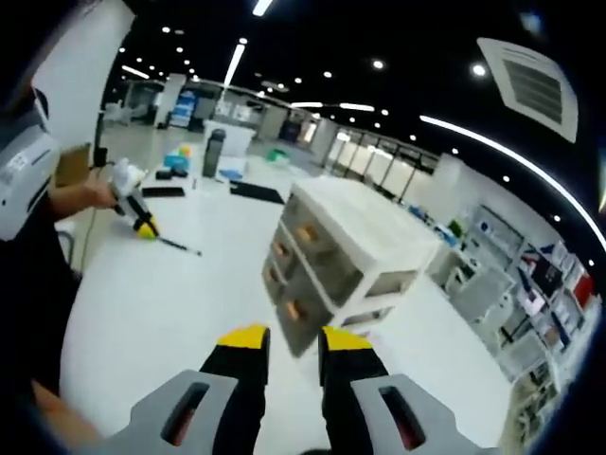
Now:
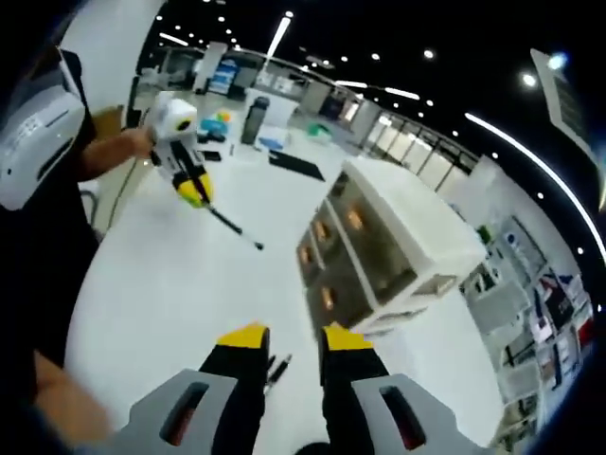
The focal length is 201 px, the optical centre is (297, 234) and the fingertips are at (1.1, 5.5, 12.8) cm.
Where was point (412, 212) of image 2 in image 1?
[354, 219]
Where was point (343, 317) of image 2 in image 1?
[310, 323]
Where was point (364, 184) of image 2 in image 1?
[309, 201]
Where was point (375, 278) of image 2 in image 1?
[329, 285]
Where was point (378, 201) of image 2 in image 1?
[321, 213]
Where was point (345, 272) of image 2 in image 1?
[304, 284]
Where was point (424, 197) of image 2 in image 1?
[368, 203]
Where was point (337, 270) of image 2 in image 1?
[297, 283]
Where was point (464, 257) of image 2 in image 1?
[416, 250]
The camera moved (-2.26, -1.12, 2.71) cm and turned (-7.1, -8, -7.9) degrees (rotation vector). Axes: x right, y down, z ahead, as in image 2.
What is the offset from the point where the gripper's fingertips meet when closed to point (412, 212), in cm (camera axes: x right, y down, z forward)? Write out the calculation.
In image 1: (354, 219)
Lens distortion: too large to triangulate
Depth: about 20.7 cm
Right of the camera: about 13.5 cm
Down from the camera: about -2.6 cm
From the fingertips = (right, down, depth) - fingertips = (13.5, -2.6, 20.7) - (1.1, 5.5, 12.8) = (12.4, -8.1, 7.9) cm
Between the fingers? no
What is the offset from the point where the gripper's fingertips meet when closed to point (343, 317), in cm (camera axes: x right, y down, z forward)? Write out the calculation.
In image 1: (310, 323)
Lens distortion: too large to triangulate
Depth: about 25.0 cm
Right of the camera: about 6.2 cm
Down from the camera: about 11.1 cm
From the fingertips = (right, down, depth) - fingertips = (6.2, 11.1, 25.0) - (1.1, 5.5, 12.8) = (5.1, 5.6, 12.2) cm
Between the fingers? no
